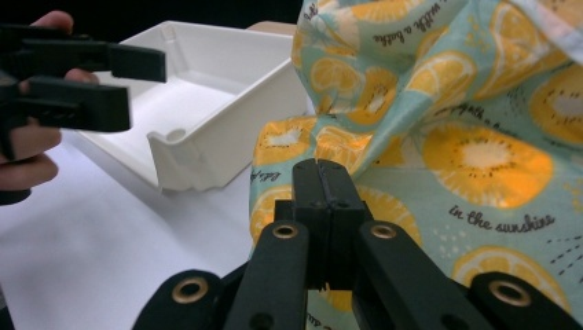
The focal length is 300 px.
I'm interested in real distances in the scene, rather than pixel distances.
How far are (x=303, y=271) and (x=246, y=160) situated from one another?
0.25 m

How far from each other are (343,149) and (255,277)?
0.331ft

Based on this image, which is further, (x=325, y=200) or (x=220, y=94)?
(x=220, y=94)

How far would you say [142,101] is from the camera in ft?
1.52

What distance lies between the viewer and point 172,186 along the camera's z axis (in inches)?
10.96

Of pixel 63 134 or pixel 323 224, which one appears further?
pixel 63 134

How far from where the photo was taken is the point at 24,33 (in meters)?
0.19

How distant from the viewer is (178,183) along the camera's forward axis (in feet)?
0.91

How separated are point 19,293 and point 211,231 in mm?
164

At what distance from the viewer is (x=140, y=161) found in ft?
1.14

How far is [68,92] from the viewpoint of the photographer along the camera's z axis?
13.2 cm

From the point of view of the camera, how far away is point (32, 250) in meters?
0.28

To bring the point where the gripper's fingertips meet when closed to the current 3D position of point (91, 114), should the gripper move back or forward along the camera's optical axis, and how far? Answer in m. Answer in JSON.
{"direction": "forward", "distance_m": 0.025}

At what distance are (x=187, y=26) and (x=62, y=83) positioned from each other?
1.176ft

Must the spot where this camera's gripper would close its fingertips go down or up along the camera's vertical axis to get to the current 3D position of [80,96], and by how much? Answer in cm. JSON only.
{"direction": "up", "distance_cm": 3.7}

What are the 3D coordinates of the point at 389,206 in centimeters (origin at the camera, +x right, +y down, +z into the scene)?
(4.1, 1.8, 12.5)

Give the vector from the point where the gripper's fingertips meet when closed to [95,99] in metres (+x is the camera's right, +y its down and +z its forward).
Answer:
(-0.097, -0.036, 0.022)

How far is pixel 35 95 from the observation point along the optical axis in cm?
13.2

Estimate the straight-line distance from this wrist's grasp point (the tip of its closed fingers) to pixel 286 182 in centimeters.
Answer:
3.5

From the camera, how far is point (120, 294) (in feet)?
0.76

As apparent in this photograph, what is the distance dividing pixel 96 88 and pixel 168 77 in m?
0.40

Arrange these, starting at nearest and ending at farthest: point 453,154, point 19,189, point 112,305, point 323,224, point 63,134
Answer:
point 323,224
point 453,154
point 19,189
point 112,305
point 63,134

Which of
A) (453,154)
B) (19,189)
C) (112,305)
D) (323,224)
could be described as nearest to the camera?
(323,224)

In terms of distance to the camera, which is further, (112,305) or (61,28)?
(112,305)

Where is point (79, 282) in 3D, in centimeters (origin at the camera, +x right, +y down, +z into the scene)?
(-17.5, 9.8, 24.5)

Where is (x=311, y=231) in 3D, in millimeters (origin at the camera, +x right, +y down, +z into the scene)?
(5, 18, 80)
